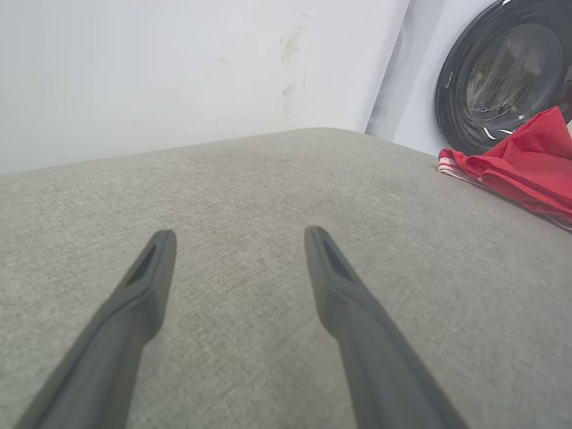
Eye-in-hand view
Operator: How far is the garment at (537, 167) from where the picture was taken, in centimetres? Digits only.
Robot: 35.7
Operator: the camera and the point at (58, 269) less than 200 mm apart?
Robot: yes
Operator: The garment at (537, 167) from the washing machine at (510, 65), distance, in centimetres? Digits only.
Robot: 80.1
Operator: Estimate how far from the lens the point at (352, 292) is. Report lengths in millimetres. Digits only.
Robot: 78
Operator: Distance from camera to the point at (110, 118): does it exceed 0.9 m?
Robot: no
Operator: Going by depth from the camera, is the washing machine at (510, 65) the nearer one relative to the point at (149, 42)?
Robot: no
